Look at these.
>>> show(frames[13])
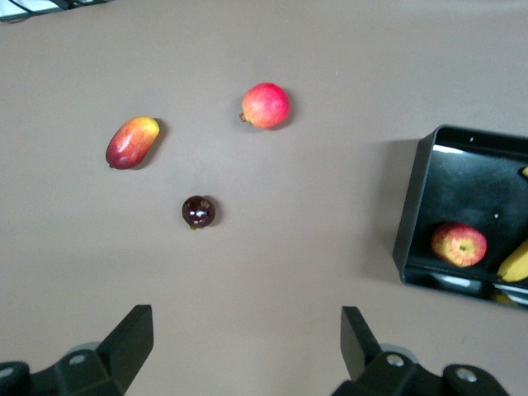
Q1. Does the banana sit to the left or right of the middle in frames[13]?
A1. right

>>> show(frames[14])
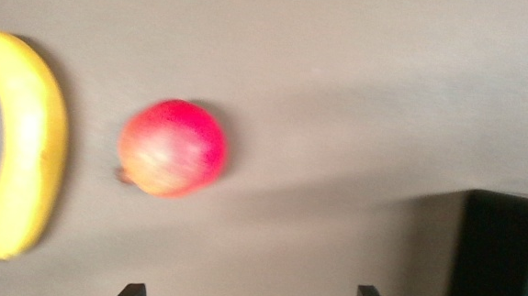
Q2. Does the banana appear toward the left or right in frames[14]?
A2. left

